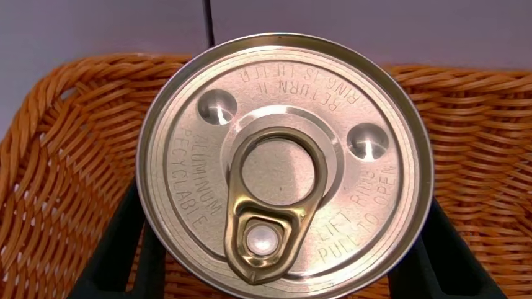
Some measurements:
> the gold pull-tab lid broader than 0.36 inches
yep
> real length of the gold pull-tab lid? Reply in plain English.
Around 1.4 inches long.
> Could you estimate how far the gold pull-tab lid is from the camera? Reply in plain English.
It's about 3.5 inches away.
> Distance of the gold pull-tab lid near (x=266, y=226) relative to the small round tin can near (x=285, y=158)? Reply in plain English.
Approximately 0.7 inches.
